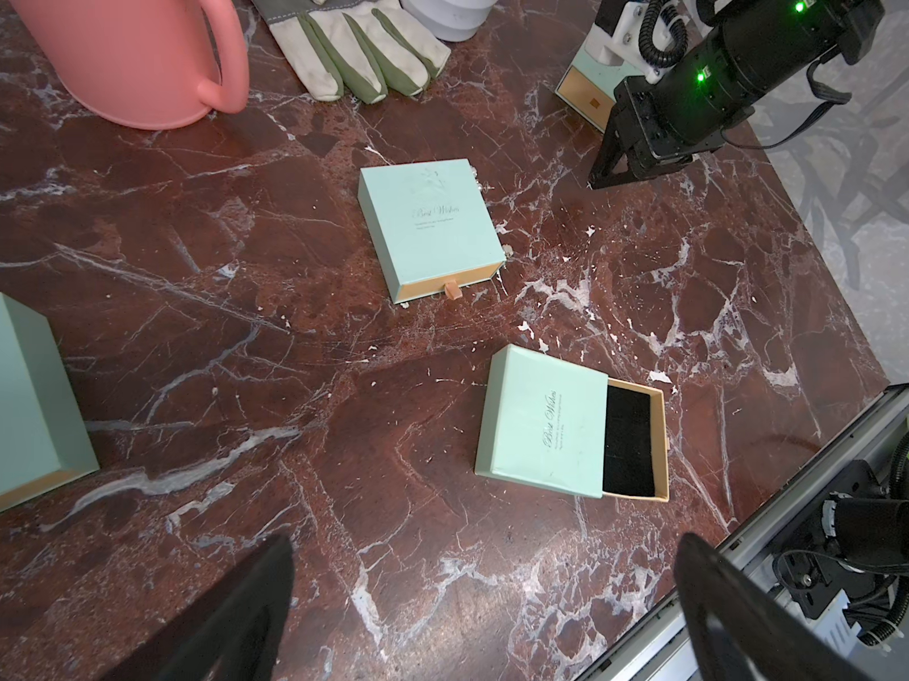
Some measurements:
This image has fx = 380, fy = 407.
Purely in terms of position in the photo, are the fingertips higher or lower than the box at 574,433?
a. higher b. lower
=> b
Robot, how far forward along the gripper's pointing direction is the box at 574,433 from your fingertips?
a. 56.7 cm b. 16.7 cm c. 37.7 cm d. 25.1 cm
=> b
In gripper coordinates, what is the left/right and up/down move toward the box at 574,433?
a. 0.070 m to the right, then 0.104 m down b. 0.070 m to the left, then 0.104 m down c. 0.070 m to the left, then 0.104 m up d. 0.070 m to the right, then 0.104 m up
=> a
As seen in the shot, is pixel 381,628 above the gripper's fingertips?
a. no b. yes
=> a
